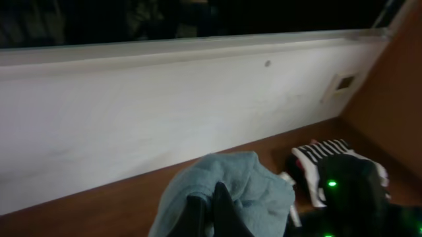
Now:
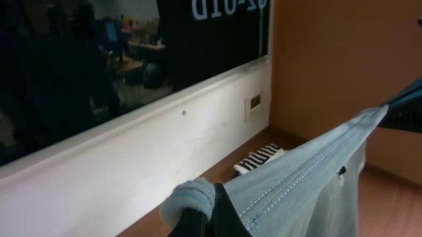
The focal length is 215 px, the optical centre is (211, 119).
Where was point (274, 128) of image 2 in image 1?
[343, 122]
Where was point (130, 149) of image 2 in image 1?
[191, 85]
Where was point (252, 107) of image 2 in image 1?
[338, 88]
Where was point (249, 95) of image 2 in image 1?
[343, 71]
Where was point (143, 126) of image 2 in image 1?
[216, 62]
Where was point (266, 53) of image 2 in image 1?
[387, 25]
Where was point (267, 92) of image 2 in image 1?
[362, 76]
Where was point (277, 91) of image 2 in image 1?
[374, 79]
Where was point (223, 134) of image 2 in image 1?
[292, 108]
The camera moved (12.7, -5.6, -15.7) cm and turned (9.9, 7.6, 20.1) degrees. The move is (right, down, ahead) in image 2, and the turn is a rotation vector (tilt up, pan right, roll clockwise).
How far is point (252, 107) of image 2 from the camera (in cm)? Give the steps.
Match in image 1: (338, 88)
Lens distortion: small
With the camera's turn undone = (338, 88) rotated by (-9.9, -7.6, -20.1) degrees = (290, 92)
Parallax in x = 290 − 252 = 38 px
Pixels from centre = 290 − 211 = 79 px
Depth = (focal length × move right − pixels from centre × move ahead) / parallax = (215 × 12.7 − 79 × (-15.7)) / 38 = (2730.5 − (-1240.3)) / 38 = 3970.8 / 38 = 104.5 cm
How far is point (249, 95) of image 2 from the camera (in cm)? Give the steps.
Match in image 1: (343, 71)
Lens distortion: small
With the camera's turn undone = (343, 71) rotated by (-9.9, -7.6, -20.1) degrees = (288, 77)
Parallax in x = 288 − 249 = 39 px
Pixels from centre = 288 − 211 = 77 px
Depth = (focal length × move right − pixels from centre × move ahead) / parallax = (215 × 12.7 − 77 × (-15.7)) / 39 = (2730.5 − (-1208.9)) / 39 = 3939.4 / 39 = 101.0 cm
